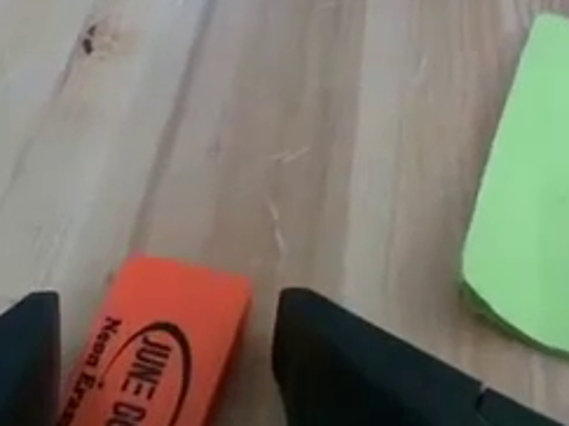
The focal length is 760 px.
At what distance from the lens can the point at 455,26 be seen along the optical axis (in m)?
0.169

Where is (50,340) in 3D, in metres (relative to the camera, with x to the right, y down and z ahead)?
(-0.028, 0.015, 0.088)

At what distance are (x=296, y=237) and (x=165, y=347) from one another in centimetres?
3.7

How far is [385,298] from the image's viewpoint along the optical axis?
127mm

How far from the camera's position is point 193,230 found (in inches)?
5.23

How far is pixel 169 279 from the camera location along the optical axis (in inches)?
4.43

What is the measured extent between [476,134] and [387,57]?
0.084 ft

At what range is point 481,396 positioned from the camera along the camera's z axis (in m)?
0.079

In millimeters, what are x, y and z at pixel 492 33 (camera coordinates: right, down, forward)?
(41, -37, 167)

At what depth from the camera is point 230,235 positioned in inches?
5.23

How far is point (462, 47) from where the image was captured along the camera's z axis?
0.164 meters

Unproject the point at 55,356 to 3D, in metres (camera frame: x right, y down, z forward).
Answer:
(-0.028, 0.018, 0.091)

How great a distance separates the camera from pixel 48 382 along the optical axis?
0.086 m

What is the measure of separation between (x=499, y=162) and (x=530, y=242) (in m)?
0.017

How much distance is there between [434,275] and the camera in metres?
0.131
